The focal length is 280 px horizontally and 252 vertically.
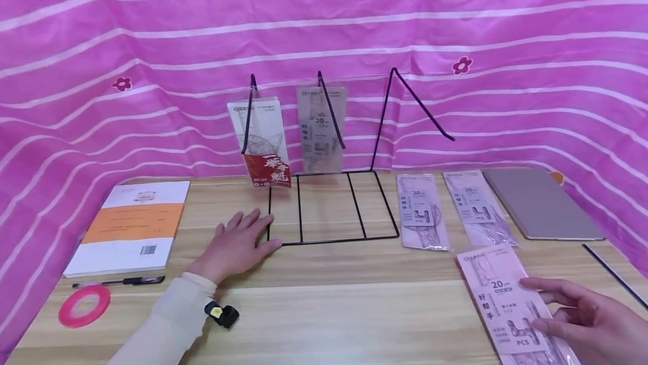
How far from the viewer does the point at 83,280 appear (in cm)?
45.7

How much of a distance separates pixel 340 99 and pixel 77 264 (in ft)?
1.812

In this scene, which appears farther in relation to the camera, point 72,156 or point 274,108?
point 72,156

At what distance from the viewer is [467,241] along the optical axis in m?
0.541

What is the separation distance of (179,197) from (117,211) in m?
0.120

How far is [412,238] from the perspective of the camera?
0.544m

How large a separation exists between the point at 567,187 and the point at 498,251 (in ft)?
1.128

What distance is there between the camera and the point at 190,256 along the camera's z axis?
1.672ft

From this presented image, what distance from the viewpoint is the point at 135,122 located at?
20.44 inches

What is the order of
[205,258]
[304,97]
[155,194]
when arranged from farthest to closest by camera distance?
[155,194] → [304,97] → [205,258]

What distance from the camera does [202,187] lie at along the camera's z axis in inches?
25.17

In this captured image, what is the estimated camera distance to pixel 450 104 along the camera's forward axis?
581 mm

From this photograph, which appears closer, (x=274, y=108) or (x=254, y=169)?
(x=274, y=108)

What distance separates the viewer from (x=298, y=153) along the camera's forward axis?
1.973 ft

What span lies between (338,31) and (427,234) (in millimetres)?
425

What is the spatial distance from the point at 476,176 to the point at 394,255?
0.313m

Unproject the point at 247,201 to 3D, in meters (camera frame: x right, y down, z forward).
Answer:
(-0.170, 0.046, 0.614)

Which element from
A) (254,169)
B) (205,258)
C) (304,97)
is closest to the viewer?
(205,258)

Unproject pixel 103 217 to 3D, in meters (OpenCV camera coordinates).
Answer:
(-0.447, 0.078, 0.548)

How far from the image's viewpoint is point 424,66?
484 mm

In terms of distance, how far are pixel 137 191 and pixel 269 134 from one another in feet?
1.217

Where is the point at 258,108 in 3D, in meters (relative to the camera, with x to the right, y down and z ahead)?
(-0.104, -0.129, 0.438)

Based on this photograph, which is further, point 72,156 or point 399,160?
point 399,160
